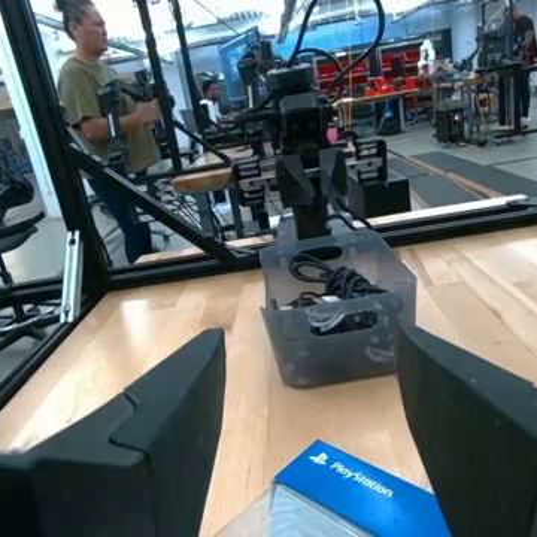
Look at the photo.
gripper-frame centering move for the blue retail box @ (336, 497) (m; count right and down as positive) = (0.017, 0.117)
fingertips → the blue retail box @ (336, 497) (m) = 0.139
